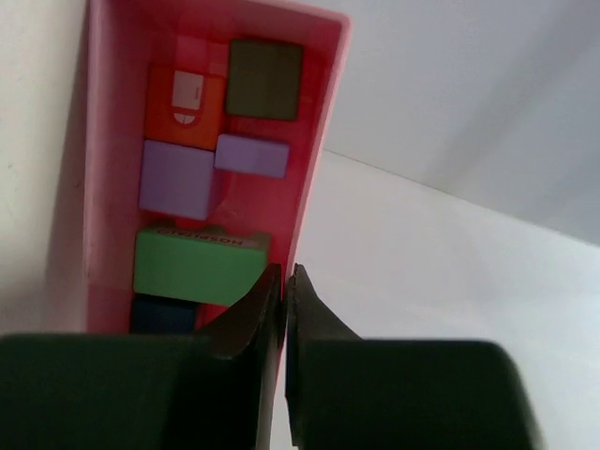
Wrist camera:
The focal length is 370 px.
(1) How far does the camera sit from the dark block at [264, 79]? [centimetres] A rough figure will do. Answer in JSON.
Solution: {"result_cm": 14}
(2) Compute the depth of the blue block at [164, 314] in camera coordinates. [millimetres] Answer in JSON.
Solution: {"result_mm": 166}
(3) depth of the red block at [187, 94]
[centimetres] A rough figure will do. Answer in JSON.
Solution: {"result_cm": 14}
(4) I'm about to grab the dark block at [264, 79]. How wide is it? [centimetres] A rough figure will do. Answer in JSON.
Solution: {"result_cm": 3}
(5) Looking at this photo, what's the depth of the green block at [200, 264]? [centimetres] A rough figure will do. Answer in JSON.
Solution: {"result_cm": 16}
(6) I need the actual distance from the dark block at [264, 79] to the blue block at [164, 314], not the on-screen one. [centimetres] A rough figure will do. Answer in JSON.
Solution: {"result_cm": 11}
